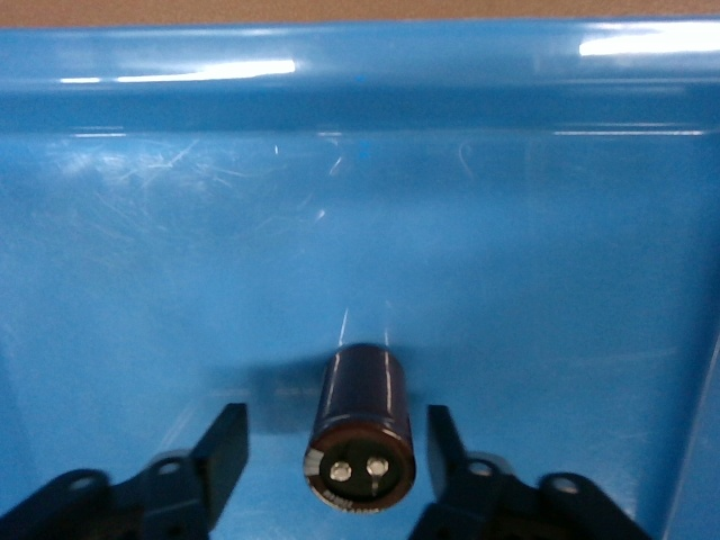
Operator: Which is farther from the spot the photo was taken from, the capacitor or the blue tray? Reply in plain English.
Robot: The blue tray, it's more distant.
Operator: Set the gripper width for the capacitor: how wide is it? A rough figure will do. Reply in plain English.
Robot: About 26 mm.
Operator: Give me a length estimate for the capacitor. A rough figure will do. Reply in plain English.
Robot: around 53 mm
